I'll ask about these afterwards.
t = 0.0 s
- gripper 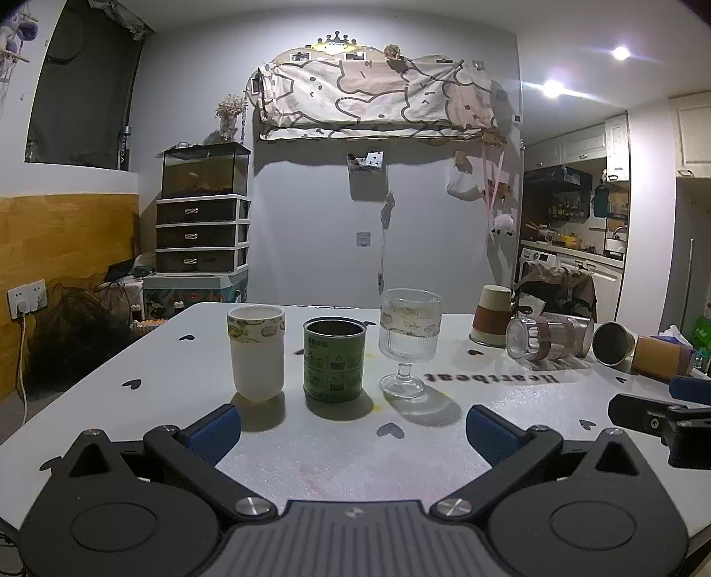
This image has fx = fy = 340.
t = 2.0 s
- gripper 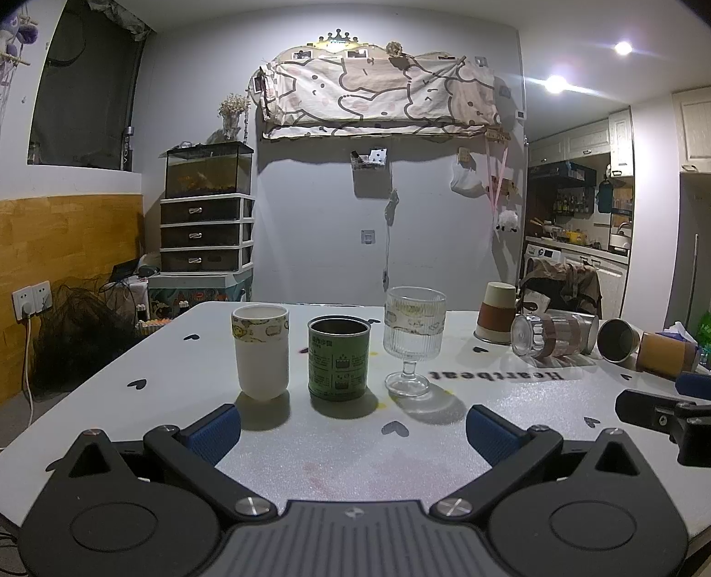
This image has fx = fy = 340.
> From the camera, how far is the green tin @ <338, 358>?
372 mm.
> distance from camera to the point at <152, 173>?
1279 mm.
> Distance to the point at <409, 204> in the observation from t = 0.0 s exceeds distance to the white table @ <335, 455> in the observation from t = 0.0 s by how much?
1047 mm.
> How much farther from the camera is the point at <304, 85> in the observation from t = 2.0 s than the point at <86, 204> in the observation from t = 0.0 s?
257 mm.
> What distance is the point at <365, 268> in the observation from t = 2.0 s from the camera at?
1384 mm.
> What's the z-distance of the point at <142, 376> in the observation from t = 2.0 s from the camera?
399 mm.
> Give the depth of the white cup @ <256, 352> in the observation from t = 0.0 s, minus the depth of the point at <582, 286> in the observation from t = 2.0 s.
-982 mm.
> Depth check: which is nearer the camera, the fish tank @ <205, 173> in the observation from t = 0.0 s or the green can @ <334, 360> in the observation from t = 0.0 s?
The green can.
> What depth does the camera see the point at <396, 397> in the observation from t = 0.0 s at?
401 mm.
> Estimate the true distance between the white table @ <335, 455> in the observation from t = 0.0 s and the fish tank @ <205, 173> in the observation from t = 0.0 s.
1142 mm.
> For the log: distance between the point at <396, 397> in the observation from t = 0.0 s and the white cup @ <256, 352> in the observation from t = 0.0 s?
177 mm.
